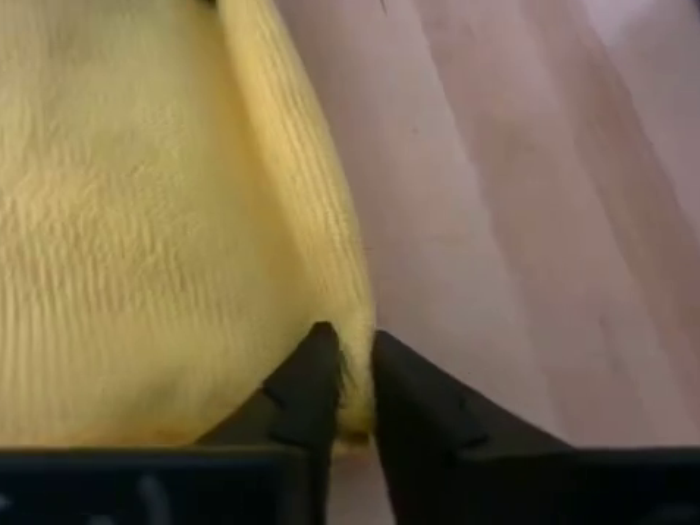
The spot at pixel (5, 157) to the spot at pixel (416, 392), how far (cm)? Digits only.
10.3
please estimate depth for the spot at pixel (323, 445)
(in cm) Digits only.
6.7
Distance to the spot at pixel (655, 109) exceeds distance to the spot at pixel (565, 484) by how much (cm)? Digits only.
10.6
Need depth of the spot at pixel (5, 157) from the camera. (in cm) Digits only.
10.2
How far is the spot at pixel (429, 494) from me, looking through this camera (cm)? Digits only.
6.7
Looking at this photo, what's the depth of the spot at pixel (631, 345) (cm)? Digits only.
12.1
